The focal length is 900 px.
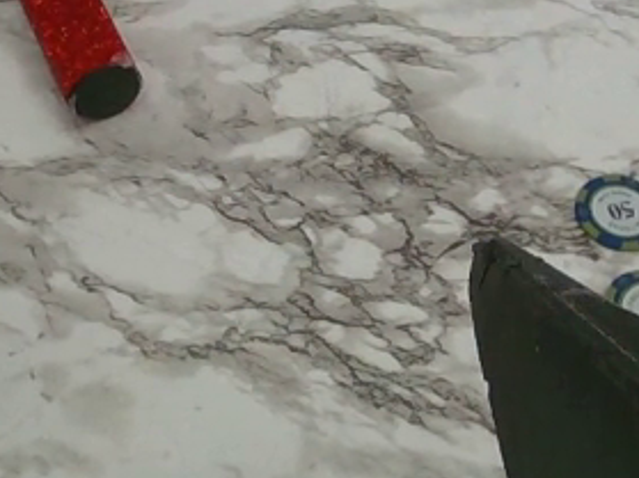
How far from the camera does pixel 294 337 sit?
0.384m

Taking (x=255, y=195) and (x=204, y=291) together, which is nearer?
(x=204, y=291)

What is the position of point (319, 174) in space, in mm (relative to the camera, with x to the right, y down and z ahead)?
(-1, -31, 427)

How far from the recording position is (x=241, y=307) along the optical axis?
15.39 inches

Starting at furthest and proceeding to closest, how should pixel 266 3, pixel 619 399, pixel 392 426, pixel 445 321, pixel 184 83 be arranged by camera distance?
pixel 266 3, pixel 184 83, pixel 445 321, pixel 392 426, pixel 619 399

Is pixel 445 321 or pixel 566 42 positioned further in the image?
pixel 566 42

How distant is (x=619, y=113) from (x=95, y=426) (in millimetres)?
287

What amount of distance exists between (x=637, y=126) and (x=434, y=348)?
6.23 inches

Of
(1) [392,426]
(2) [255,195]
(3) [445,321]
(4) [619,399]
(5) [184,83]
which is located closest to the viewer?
(4) [619,399]

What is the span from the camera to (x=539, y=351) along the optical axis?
0.119 m

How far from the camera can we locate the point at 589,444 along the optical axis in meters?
0.103

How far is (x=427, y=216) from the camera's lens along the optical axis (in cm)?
41.6

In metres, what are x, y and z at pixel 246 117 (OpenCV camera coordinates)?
(-0.037, -0.061, 0.446)

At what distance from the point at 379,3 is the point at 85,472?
287mm

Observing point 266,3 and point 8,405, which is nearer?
point 8,405

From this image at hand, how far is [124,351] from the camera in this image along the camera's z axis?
37.9cm

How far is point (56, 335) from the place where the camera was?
1.256 ft

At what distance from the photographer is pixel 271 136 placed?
440 millimetres

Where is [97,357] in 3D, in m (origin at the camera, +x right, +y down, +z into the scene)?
(-0.094, 0.050, 0.378)

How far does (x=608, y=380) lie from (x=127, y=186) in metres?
0.350

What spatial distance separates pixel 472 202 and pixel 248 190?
10.4 centimetres

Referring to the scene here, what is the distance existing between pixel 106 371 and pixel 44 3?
0.196 meters

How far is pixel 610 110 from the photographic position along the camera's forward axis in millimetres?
449
